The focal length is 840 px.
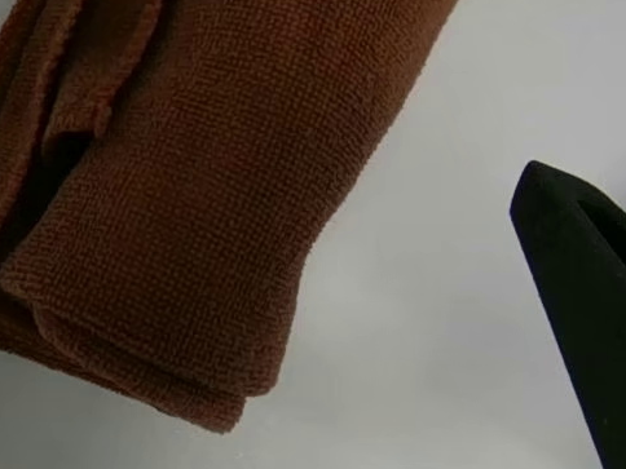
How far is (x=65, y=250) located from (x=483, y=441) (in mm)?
130

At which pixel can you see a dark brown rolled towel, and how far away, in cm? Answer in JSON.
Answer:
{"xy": [215, 92], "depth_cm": 14.9}

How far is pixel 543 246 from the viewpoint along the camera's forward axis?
0.121 m

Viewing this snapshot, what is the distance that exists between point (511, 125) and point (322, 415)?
3.48 inches

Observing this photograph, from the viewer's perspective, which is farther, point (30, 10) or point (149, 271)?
point (30, 10)

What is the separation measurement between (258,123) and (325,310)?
75mm

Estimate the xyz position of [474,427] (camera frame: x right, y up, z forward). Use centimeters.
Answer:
(3.9, -4.8, 22.6)

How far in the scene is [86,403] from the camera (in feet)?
0.637

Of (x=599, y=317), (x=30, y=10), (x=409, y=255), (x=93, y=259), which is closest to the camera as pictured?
(x=599, y=317)

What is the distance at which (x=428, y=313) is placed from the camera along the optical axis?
0.731 ft

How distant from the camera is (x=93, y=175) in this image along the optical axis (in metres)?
0.146

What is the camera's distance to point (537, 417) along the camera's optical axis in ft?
0.760

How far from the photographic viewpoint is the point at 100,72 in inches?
5.93

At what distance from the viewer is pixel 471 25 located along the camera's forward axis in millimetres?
229

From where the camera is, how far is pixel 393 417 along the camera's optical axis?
21.9 centimetres

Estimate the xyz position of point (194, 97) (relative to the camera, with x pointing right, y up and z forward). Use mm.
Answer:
(-21, 24, 148)

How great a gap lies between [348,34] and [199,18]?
2.7 centimetres

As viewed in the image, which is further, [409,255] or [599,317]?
[409,255]
